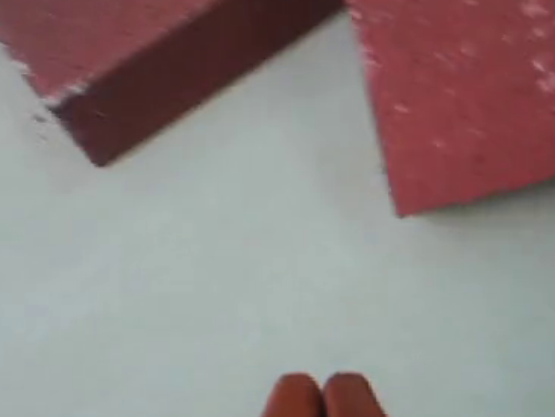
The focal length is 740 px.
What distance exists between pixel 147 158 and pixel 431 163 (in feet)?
0.462

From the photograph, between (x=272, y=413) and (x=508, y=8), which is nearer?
(x=272, y=413)

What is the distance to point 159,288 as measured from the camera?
297 millimetres

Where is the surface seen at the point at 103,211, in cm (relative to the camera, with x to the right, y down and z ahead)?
(-7.4, 0.1, 32.3)

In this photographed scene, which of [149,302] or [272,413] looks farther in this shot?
[149,302]

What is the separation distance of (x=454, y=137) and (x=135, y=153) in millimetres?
153

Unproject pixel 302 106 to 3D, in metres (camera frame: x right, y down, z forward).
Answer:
(0.011, -0.045, 0.330)

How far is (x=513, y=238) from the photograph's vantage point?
0.903 ft

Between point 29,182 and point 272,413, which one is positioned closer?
point 272,413

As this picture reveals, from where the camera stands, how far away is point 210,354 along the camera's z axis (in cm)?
27.7

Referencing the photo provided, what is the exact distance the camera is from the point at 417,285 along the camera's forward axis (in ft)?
0.898

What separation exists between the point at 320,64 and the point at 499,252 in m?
0.123

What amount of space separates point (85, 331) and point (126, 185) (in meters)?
0.068

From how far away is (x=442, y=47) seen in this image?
9.55 inches

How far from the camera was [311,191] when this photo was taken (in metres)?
0.305

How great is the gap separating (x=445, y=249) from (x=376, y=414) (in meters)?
0.187

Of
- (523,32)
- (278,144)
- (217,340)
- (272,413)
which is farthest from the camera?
(278,144)

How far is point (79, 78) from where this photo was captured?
0.299 m

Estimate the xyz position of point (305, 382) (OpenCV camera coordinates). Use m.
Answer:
(0.004, 0.026, 0.110)

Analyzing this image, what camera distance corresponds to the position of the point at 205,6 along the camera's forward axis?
306mm

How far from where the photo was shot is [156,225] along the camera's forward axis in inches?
12.35

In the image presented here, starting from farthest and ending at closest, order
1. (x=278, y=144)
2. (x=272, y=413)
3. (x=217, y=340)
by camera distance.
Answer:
(x=278, y=144) → (x=217, y=340) → (x=272, y=413)

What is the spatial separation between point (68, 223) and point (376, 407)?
0.806ft
